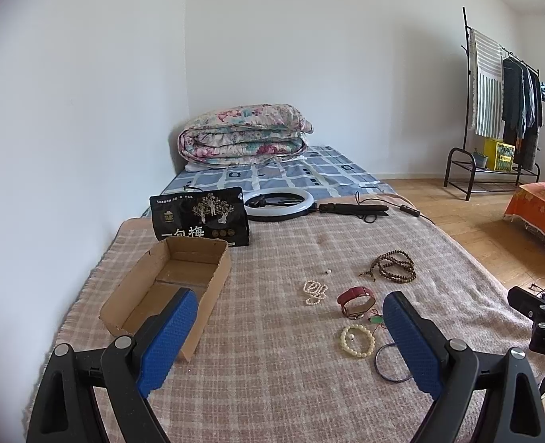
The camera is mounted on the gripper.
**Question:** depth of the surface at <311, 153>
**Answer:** 158.0 centimeters

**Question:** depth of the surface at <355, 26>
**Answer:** 137.7 centimeters

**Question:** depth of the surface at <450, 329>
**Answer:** 30.9 centimeters

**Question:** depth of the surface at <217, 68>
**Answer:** 149.1 centimeters

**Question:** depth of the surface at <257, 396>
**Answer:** 26.8 centimeters

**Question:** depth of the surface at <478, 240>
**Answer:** 104.6 centimeters

